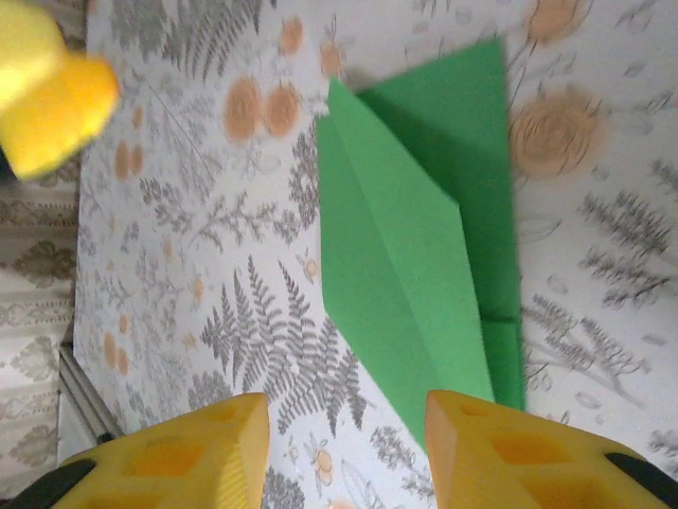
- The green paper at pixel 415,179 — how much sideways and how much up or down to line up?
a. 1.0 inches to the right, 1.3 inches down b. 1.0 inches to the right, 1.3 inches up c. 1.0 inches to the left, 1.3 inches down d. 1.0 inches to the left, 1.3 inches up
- b. 1.0 inches to the right, 1.3 inches up
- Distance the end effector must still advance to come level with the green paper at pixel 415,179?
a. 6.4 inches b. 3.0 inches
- b. 3.0 inches
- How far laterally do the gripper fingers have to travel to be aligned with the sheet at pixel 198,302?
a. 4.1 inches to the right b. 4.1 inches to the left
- b. 4.1 inches to the left
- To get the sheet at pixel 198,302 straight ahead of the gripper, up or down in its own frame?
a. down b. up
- a. down
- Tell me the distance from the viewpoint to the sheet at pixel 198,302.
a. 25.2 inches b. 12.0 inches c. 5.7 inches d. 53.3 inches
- b. 12.0 inches
